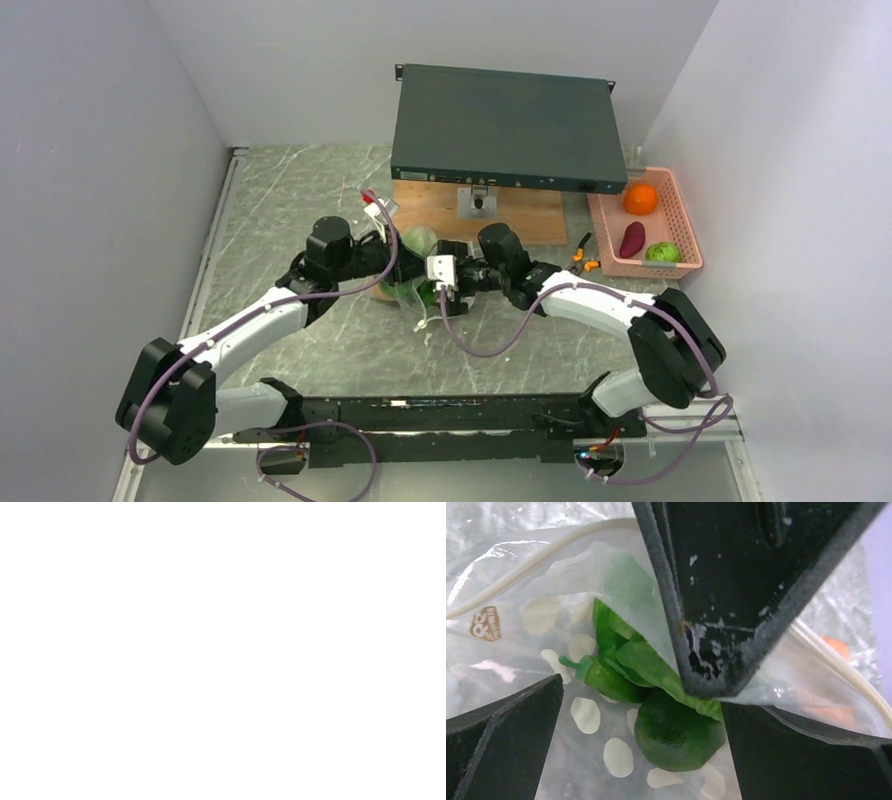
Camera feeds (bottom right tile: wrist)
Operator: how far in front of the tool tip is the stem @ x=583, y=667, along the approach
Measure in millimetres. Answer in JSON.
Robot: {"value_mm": 37}
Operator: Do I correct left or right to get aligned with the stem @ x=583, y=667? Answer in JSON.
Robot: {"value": "left"}
